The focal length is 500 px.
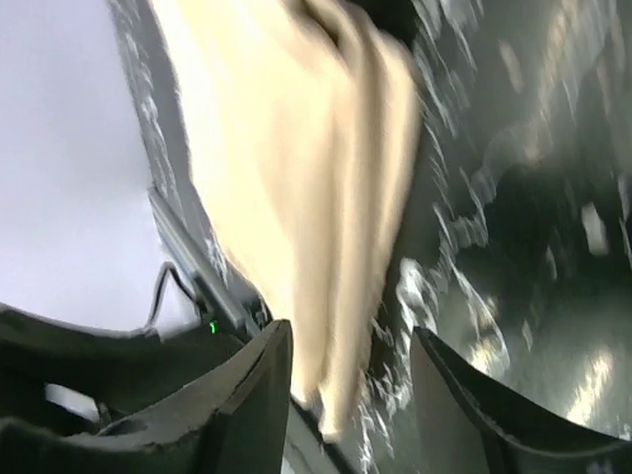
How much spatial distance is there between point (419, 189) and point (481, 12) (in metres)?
0.066

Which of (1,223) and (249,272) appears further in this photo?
(1,223)

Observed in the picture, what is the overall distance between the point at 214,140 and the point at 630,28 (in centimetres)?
31.5

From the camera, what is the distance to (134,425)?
0.246 feet

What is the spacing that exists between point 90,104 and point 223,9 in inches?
18.59

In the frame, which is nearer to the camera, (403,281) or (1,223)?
(403,281)

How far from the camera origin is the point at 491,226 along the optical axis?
0.157 metres

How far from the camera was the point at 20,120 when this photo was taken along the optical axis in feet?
2.116

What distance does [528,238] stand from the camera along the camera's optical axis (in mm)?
145

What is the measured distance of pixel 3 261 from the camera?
2.365ft

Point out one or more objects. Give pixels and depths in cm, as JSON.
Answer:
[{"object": "napkin", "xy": [284, 149], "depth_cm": 27.3}]

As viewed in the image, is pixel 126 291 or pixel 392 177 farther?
pixel 126 291

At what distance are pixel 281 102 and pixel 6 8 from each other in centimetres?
49.2

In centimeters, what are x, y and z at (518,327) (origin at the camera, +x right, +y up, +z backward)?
(6.7, -3.0, -15.9)

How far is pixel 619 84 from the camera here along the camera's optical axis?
108 mm

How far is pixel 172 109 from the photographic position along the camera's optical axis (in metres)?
0.479

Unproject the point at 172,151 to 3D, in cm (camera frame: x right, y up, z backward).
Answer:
(-14.9, 8.8, -53.8)

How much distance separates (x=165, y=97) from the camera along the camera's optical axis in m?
0.489
